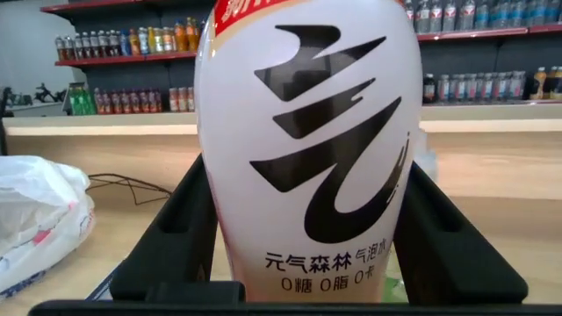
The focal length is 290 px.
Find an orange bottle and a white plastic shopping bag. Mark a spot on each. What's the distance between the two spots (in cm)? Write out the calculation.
Orange bottle: at (180, 30), depth ≈ 194.7 cm
White plastic shopping bag: at (46, 201), depth ≈ 50.3 cm
Gap in the image plane ≈ 98.9 cm
Depth gap = 194.7 − 50.3 = 144.4 cm
Straight-line distance = √(gap in the image plane² + depth gap²) = √(98.9² + 144.4²) = 175.0 cm
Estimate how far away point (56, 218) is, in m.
0.513
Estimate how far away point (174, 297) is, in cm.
6.0
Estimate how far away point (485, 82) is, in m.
1.766
